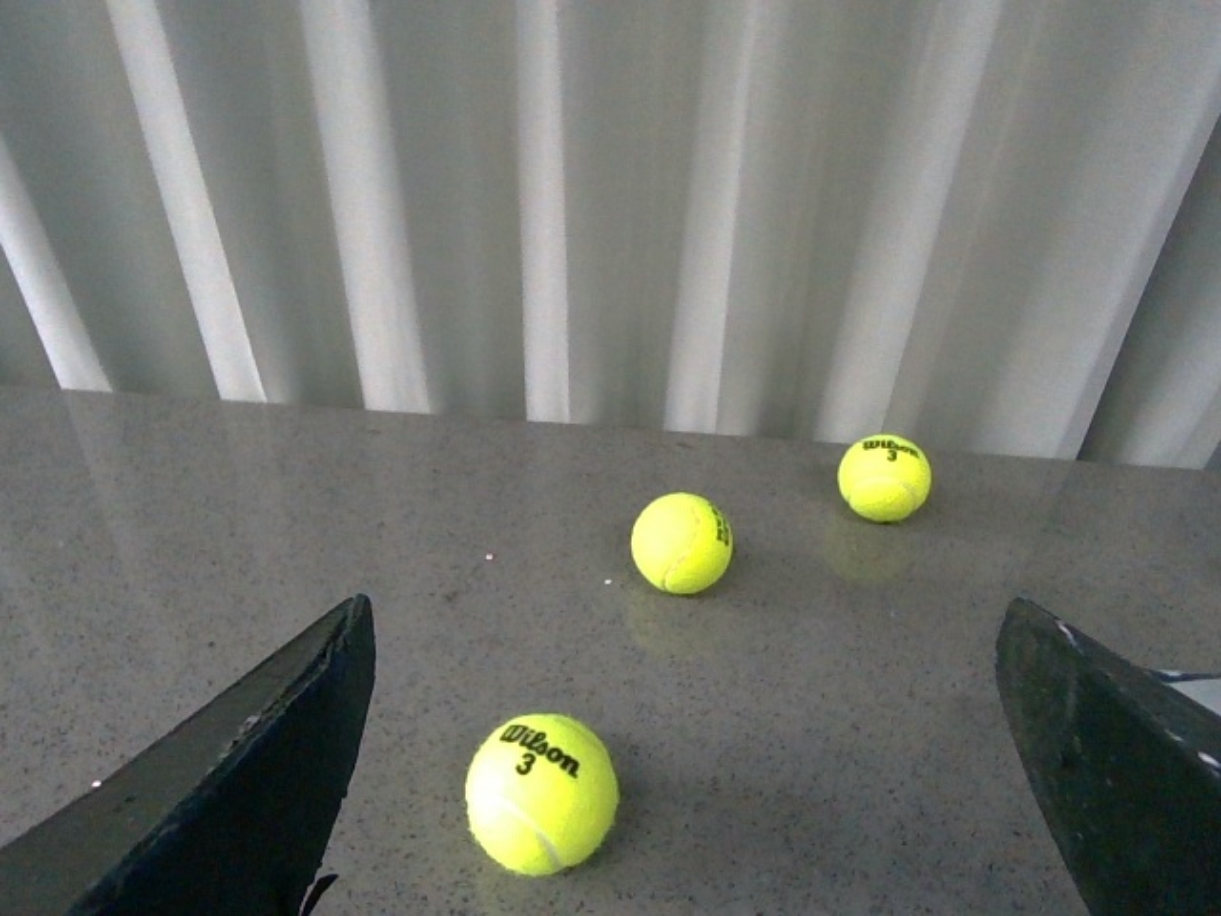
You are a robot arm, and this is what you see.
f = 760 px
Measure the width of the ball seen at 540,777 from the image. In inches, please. ~2.6 inches
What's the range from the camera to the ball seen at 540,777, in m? ~0.324 meters
